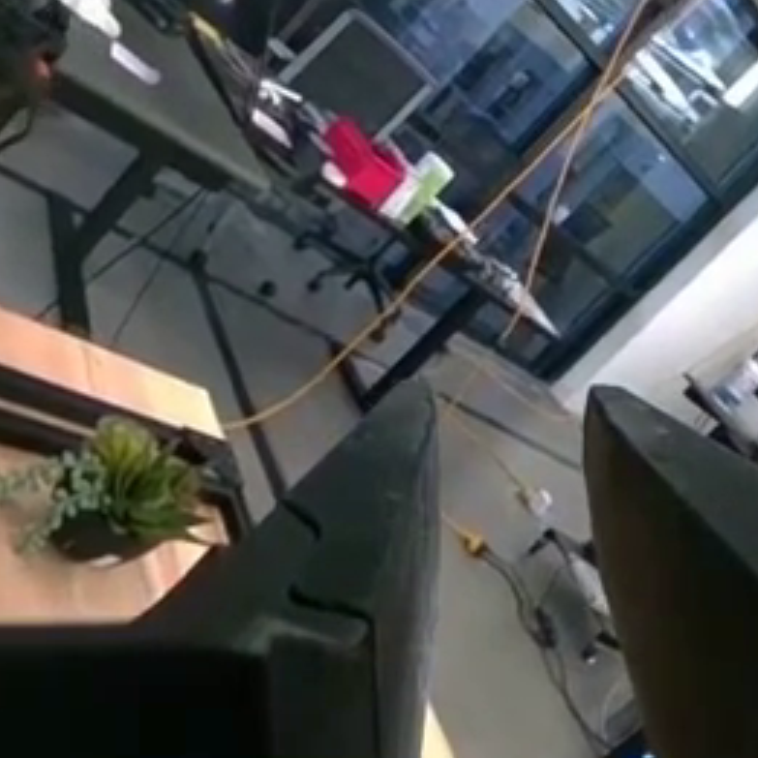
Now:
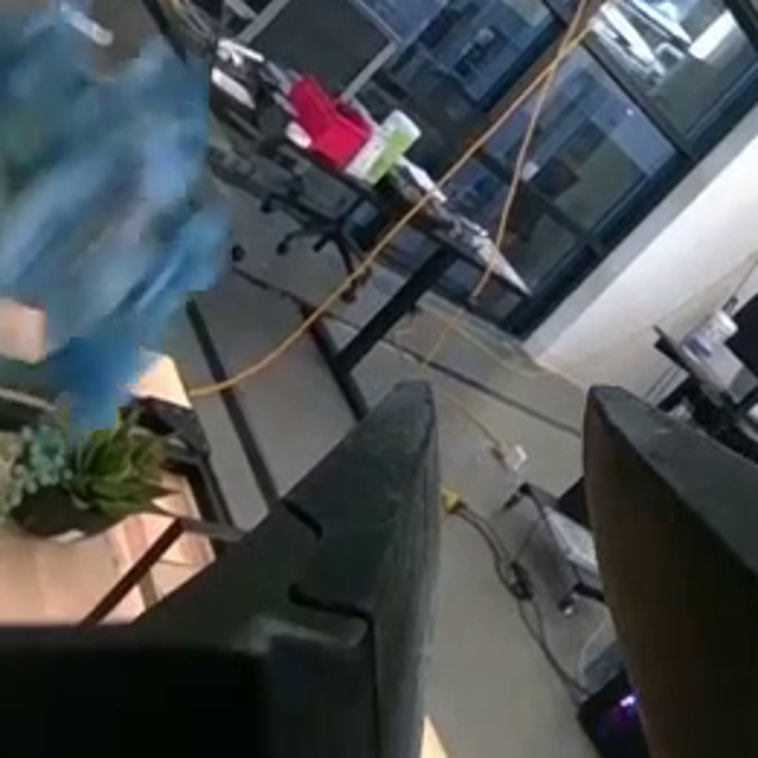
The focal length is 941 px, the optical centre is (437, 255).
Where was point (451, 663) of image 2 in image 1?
[471, 710]
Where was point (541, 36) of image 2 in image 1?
[576, 81]
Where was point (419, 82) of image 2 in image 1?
[453, 124]
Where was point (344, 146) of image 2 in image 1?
[378, 186]
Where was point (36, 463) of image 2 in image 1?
[76, 487]
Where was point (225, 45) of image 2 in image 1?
[265, 85]
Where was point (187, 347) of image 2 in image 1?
[219, 381]
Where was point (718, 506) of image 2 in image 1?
on the gripper
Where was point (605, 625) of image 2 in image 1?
[629, 677]
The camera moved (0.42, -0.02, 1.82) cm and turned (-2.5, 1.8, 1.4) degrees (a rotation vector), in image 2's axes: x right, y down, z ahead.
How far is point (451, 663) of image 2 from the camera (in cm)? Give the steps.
Match in image 1: (471, 710)
Lens distortion: small
Corrected for the turn = (471, 710) rotated by (2.5, -1.8, -1.4) degrees = (451, 659)
Parallax in y = 659 − 663 = -4 px, too small to triangulate
Depth ≈ 269.6 cm
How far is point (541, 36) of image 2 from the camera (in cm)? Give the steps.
Match in image 1: (576, 81)
Lens distortion: small
Corrected for the turn = (576, 81) rotated by (2.5, -1.8, -1.4) degrees = (542, 36)
Parallax in x = 542 − 541 = 1 px, too small to triangulate
Depth ≈ 432.4 cm
